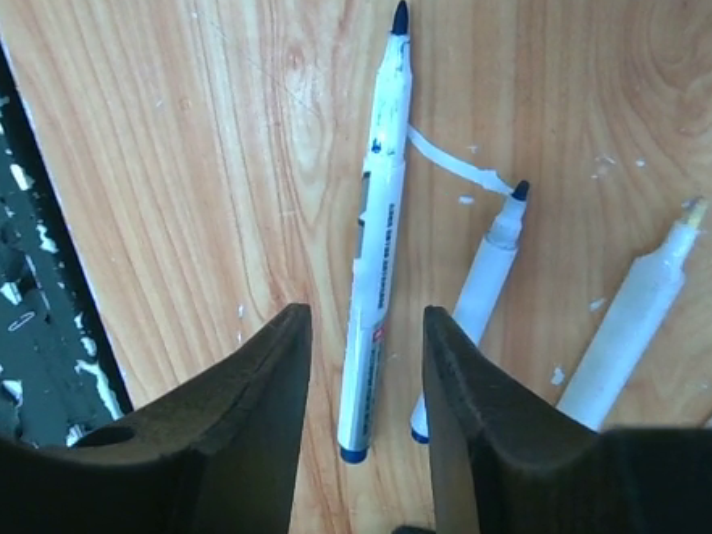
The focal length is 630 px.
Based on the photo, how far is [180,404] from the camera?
0.295ft

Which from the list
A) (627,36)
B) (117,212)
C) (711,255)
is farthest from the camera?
(117,212)

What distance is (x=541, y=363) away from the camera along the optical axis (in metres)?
0.176

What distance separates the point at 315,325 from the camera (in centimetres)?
18.4

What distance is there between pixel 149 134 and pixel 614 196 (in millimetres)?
117

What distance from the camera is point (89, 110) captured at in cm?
16.2

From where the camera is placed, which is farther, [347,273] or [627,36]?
[347,273]

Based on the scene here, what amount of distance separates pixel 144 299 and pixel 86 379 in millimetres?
45

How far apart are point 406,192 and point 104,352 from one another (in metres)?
0.116

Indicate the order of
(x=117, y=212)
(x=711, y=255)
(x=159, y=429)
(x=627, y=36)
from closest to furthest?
(x=159, y=429) < (x=627, y=36) < (x=711, y=255) < (x=117, y=212)

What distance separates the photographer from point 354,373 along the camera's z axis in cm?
18.0

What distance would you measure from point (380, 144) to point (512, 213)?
0.118 feet

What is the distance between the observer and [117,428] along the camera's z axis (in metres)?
0.080

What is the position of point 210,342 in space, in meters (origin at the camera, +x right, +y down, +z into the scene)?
(-0.044, 0.023, 0.195)

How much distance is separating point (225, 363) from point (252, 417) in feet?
0.077

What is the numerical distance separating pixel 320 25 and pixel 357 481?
5.83 inches

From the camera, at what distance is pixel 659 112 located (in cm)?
13.5

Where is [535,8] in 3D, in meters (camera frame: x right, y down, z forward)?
(0.038, -0.055, 0.129)

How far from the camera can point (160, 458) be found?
6.1 cm

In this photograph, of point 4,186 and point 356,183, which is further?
point 4,186

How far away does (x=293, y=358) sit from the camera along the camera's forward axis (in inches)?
4.67

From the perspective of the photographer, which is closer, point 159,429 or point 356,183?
point 159,429

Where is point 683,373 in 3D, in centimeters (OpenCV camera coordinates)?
(9.0, 2.9, 16.9)
